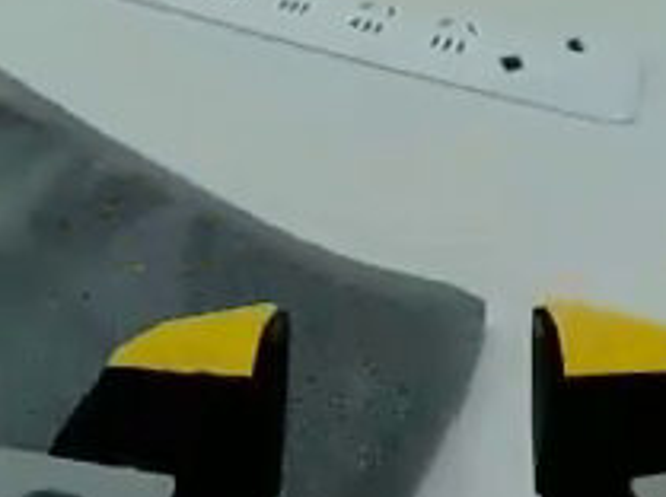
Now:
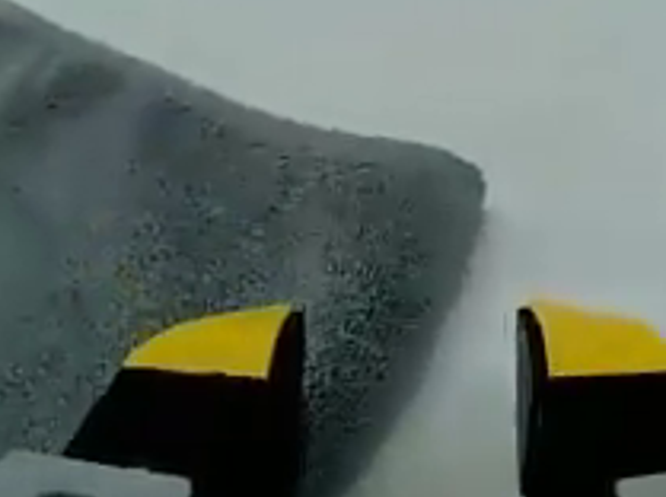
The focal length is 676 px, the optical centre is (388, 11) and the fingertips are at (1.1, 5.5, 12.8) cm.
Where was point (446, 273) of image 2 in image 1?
[456, 387]
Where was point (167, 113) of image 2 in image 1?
[205, 230]
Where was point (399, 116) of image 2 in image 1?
[411, 250]
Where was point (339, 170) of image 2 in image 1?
[357, 296]
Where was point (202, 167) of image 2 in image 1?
[232, 282]
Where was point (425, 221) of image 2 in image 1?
[439, 344]
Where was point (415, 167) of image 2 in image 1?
[426, 300]
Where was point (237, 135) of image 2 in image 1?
[263, 253]
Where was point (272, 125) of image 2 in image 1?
[294, 246]
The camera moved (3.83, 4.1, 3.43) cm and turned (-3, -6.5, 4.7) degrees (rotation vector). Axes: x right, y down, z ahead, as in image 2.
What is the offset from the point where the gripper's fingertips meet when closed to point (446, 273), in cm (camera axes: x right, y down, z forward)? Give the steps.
In image 1: (456, 387)
Lens distortion: too large to triangulate
Estimated depth ≈ 15.8 cm
Right of the camera ≈ 1.4 cm
Down from the camera ≈ 6.5 cm
From the fingertips = (right, down, depth) - fingertips = (1.4, 6.5, 15.8) - (1.1, 5.5, 12.8) = (0.3, 1.0, 3.0) cm
Between the fingers? no
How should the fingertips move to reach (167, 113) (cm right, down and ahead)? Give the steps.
In image 1: (205, 230)
Lens distortion: large, but it has little effect on this depth
Corrected for the turn = (205, 230) rotated by (3, 6.5, -4.7) degrees = (304, 198)
Shift in x = 304 - 167 = 137 px
Pixels from centre = 304 - 388 = -84 px
Depth = (focal length · move right - pixels from centre · move ahead) / shift = (676 · 3.83 - (-84) · 3.43) / 137 = (2589.08 - (-288.12)) / 137 = 2877.2 / 137 = 21.0 cm
Right of the camera ≈ -7.2 cm
Down from the camera ≈ 3.3 cm
From the fingertips = (right, down, depth) - fingertips = (-7.2, 3.3, 21.0) - (1.1, 5.5, 12.8) = (-8.3, -2.2, 8.2) cm
Between the fingers? no
